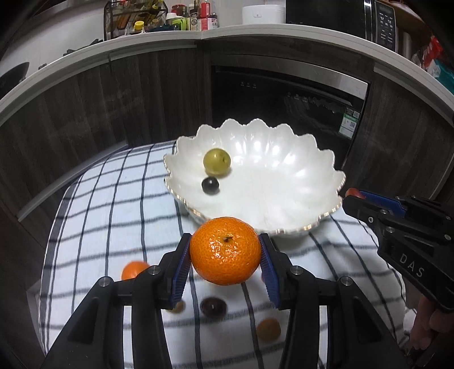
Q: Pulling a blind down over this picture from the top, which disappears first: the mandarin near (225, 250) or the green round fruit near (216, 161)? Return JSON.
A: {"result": "the green round fruit"}
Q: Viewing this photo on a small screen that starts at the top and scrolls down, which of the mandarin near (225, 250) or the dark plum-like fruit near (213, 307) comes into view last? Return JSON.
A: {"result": "the dark plum-like fruit"}
